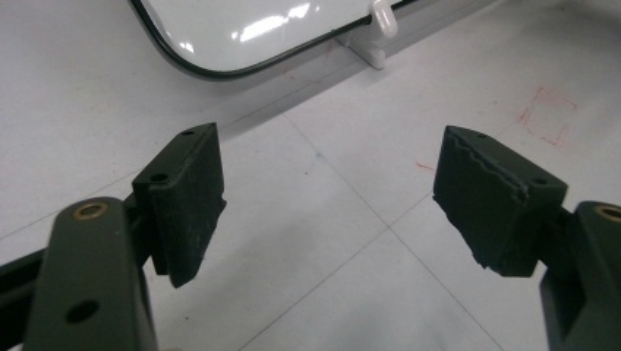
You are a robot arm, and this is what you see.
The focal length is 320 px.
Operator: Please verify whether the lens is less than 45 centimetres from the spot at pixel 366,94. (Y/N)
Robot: Y
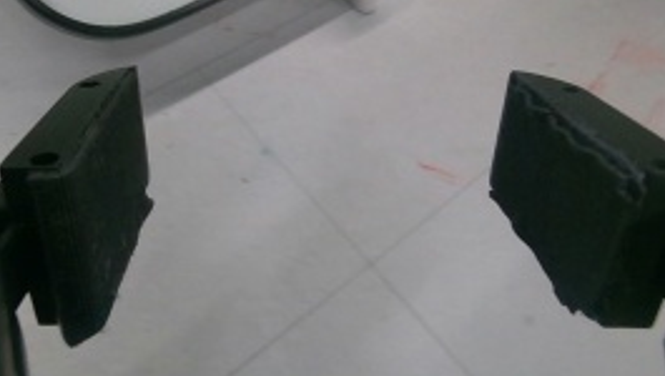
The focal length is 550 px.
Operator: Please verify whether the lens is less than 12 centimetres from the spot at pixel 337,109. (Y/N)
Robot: N
